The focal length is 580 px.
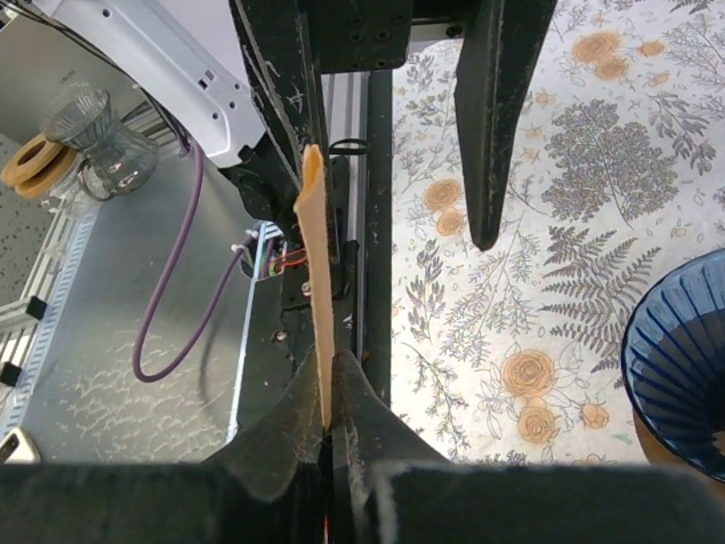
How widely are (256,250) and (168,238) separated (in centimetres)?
17.2

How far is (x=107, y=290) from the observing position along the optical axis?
768 mm

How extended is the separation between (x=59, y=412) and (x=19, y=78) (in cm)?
56.9

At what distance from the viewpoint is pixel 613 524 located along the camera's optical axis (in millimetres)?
31

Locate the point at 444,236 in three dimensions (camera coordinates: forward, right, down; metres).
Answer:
(0.557, 0.077, -0.033)

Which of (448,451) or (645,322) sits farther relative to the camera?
(448,451)

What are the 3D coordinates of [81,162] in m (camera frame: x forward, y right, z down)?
(0.847, -0.422, -0.165)

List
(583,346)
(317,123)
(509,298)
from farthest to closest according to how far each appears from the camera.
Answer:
(509,298)
(583,346)
(317,123)

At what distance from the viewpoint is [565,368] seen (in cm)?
43.5

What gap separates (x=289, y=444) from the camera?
8.3 cm

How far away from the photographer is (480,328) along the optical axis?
1.592 feet

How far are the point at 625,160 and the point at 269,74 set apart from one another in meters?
0.431

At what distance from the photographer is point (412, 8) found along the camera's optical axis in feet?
0.649

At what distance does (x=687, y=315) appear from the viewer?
0.796ft

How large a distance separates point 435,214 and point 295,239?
0.151 metres

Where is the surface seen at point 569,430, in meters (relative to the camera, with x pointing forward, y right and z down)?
(0.409, 0.145, 0.112)

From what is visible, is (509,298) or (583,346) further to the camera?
(509,298)

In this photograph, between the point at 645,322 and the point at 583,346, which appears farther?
the point at 583,346

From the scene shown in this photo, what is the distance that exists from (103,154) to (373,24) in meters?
0.750

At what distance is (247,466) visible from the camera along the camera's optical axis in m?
0.073

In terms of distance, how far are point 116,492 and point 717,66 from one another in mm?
623

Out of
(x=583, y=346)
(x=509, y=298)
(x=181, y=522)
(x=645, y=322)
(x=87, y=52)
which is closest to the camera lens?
(x=181, y=522)

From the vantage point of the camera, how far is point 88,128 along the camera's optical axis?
80.6 centimetres
